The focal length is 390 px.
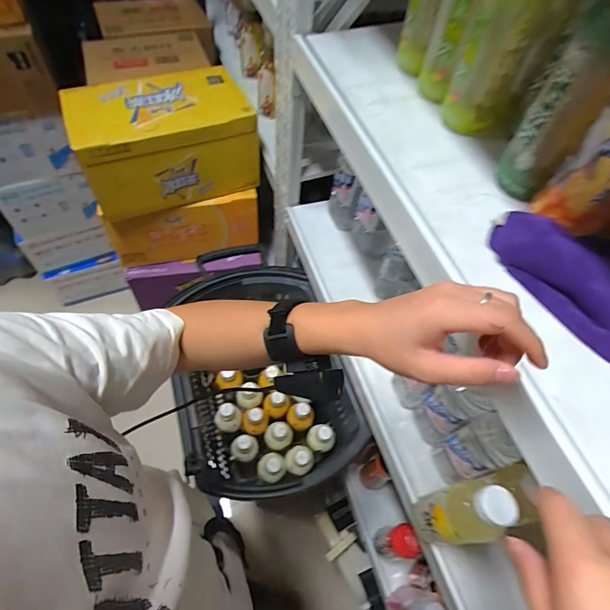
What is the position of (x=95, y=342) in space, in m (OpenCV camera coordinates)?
(-0.176, 0.032, 0.328)

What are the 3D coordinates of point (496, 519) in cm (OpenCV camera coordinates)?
(20.3, 22.7, 41.6)

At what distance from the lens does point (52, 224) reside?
1.447 meters

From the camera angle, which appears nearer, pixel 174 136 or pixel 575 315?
pixel 575 315

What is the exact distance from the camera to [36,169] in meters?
1.275

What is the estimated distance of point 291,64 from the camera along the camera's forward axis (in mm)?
698

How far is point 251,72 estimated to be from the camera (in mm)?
1199

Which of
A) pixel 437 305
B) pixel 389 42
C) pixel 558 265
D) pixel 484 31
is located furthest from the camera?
pixel 389 42

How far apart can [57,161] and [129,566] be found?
139.3 cm

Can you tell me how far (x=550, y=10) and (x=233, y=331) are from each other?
0.458 m

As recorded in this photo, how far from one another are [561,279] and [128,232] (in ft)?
3.298

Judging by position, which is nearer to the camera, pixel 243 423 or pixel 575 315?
pixel 575 315

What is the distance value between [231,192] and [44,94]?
566 mm

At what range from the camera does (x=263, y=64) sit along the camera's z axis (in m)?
1.013

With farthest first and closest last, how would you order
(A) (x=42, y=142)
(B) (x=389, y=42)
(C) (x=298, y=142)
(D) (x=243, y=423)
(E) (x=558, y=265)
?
(A) (x=42, y=142) > (D) (x=243, y=423) > (C) (x=298, y=142) > (B) (x=389, y=42) > (E) (x=558, y=265)

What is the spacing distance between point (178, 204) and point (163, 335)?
2.348ft

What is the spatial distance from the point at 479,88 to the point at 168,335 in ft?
1.437

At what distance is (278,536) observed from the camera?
1363 millimetres

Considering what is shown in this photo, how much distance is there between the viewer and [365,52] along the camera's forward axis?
0.598 m

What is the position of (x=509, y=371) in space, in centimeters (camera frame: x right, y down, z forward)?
(13.9, 4.5, 26.6)

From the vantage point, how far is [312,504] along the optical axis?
4.473 ft

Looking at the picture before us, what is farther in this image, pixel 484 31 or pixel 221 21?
pixel 221 21

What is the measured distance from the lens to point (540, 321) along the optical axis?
0.353 m
